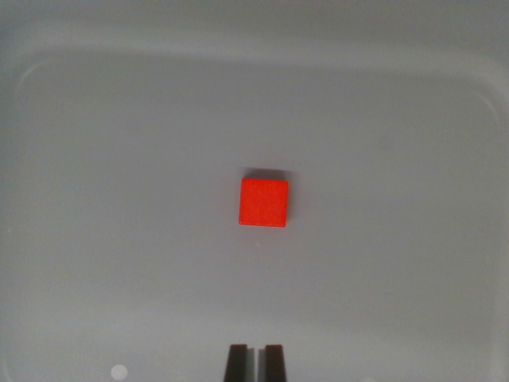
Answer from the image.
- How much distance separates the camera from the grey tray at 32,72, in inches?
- approximately 18.2 inches
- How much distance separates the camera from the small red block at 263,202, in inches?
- approximately 17.9 inches
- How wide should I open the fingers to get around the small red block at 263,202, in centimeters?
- approximately 4.4 centimeters
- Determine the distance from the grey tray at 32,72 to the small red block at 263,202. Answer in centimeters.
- approximately 25.0 centimeters
